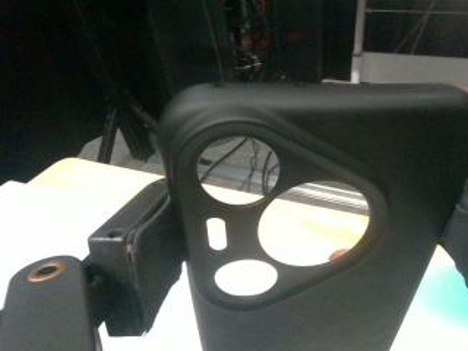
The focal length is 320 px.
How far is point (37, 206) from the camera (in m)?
0.461
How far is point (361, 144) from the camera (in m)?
0.071
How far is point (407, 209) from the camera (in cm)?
8.1
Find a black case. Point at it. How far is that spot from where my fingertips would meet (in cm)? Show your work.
Where the fingertips would meet: at (308, 193), depth: about 11.2 cm
Black case: at (389, 139), depth: about 7.1 cm
Ahead = object depth - fingertip depth = 7.1 - 11.2 = -4.1 cm
Right of the fingertips: about 1.5 cm
Down from the fingertips: about -1.4 cm
Total distance = sqrt(ahead^2 + right^2 + down^2) = sqrt((-4.1)^2 + 1.5^2 + (-1.4)^2) = 4.6 cm
